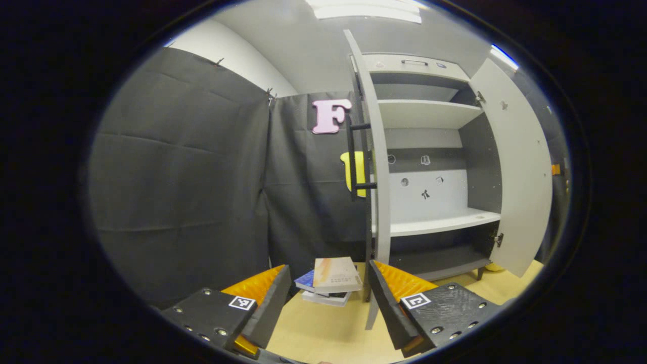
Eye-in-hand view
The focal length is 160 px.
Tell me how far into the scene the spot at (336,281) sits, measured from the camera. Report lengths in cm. 53 centimetres
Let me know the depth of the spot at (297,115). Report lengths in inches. 45 inches
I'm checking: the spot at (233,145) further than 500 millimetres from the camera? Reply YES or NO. YES
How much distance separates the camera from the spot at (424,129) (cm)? 65 centimetres
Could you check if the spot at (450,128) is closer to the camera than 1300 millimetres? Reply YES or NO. YES
